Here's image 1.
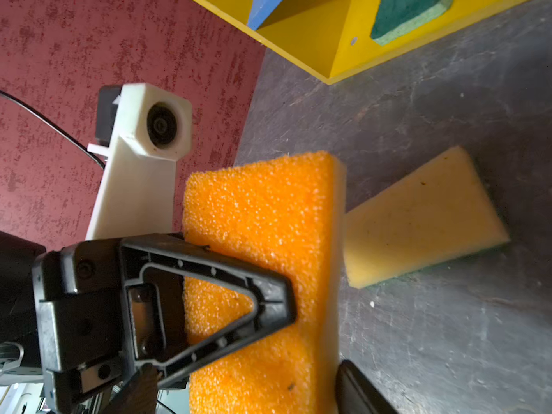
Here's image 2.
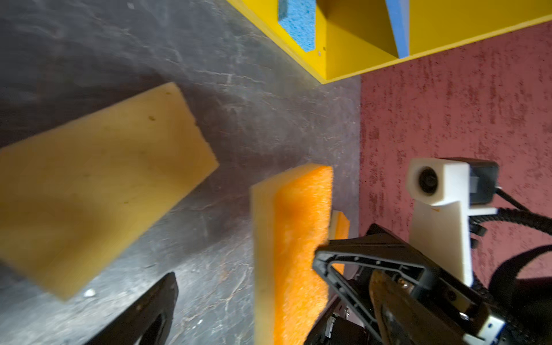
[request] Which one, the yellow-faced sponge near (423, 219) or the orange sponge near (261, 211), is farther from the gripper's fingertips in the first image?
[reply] The yellow-faced sponge
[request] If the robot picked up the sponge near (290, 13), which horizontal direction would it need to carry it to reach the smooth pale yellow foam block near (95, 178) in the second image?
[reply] Left
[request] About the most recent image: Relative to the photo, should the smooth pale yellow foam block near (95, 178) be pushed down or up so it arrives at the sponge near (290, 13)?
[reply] Up
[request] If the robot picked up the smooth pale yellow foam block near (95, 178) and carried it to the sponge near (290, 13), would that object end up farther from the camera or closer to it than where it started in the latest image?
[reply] Farther
